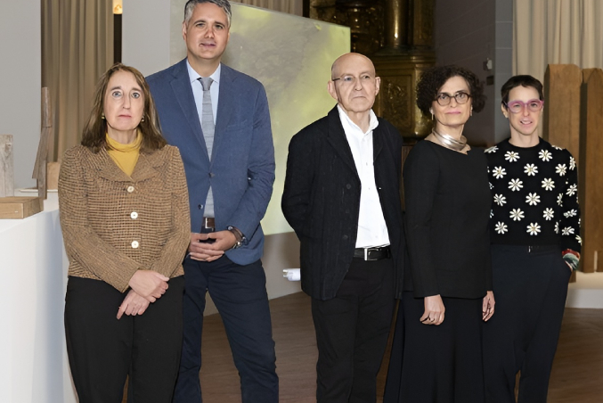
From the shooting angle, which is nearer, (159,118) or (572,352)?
(159,118)

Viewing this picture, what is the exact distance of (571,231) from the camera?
3.61 metres

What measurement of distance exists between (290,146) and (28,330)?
1.13 metres

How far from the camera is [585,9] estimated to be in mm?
8710

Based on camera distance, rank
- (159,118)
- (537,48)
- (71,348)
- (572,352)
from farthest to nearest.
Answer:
(537,48), (572,352), (159,118), (71,348)

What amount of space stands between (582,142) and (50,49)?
6470 millimetres

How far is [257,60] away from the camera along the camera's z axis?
21.7 ft

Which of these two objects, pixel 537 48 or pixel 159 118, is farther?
pixel 537 48

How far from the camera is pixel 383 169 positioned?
314 centimetres

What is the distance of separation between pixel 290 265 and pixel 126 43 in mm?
2907

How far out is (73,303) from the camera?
106 inches

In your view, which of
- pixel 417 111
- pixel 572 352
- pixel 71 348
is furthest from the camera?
pixel 417 111

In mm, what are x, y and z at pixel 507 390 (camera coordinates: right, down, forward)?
(742, 685, 3591)

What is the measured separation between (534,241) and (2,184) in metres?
1.90

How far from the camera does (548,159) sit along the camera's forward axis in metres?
3.59

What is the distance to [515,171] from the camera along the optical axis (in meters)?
3.57

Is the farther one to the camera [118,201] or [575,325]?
[575,325]

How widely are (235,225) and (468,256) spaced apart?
2.60 ft

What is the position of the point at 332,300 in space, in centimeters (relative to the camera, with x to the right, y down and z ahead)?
(10, 31, 306)

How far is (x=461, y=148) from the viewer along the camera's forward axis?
3286mm

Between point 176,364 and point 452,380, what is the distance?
102cm

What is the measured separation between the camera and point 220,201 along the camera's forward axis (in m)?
3.15

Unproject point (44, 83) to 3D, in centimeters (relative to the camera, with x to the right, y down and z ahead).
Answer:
(-305, -140, 1101)
